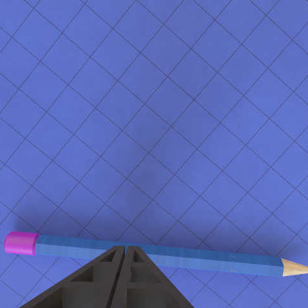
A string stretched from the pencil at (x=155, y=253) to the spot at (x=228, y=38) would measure 8.6 cm.
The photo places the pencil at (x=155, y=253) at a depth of 10.8 cm.
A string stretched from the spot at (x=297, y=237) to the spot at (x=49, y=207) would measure 10.2 cm.
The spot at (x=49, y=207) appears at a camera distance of 11.3 cm.
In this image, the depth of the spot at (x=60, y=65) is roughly 10.6 cm.
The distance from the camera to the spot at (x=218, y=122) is 11.0 cm.
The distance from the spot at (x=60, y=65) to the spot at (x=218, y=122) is 6.5 cm.
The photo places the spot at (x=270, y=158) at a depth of 11.1 cm.
